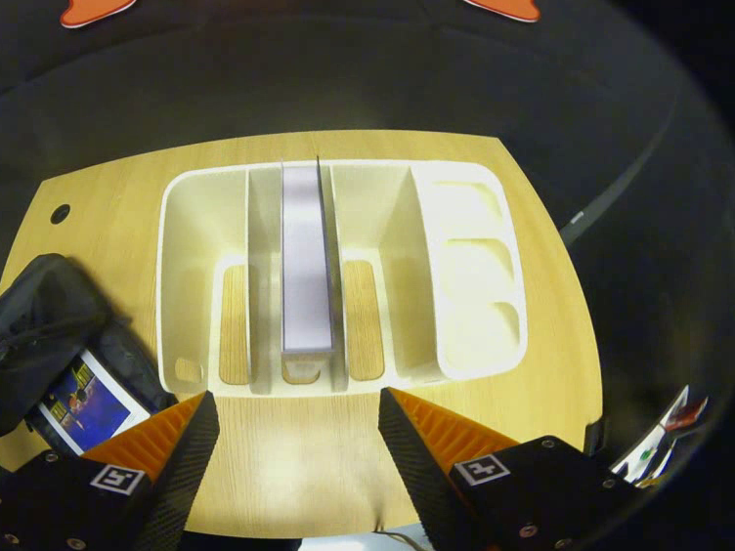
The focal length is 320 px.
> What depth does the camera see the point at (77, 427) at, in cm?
22.4 cm
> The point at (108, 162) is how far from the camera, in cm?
44.0 cm
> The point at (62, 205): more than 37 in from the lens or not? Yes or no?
no
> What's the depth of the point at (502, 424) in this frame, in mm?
346 mm
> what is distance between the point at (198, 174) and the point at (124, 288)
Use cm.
25.3 cm
